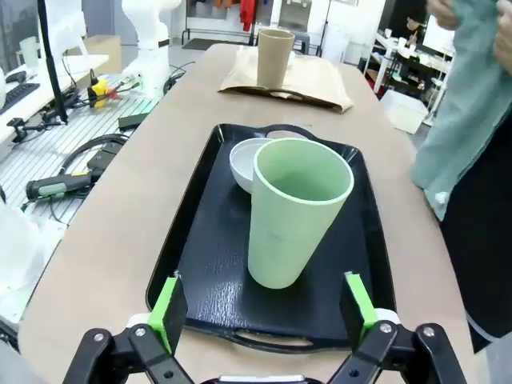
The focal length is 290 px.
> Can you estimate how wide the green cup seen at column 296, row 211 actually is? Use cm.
7.4 centimetres
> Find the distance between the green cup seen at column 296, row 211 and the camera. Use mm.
219 millimetres
